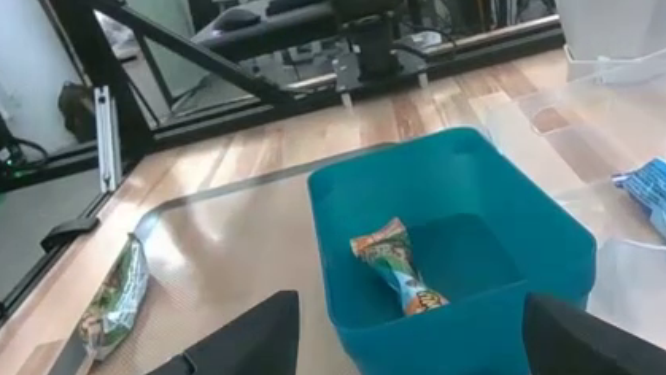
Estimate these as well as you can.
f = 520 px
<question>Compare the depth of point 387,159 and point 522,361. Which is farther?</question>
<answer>Point 387,159.</answer>
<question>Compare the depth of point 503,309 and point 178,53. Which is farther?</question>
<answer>Point 178,53.</answer>
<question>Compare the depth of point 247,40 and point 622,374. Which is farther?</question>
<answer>Point 247,40.</answer>
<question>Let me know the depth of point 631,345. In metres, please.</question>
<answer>Approximately 0.075 m.</answer>
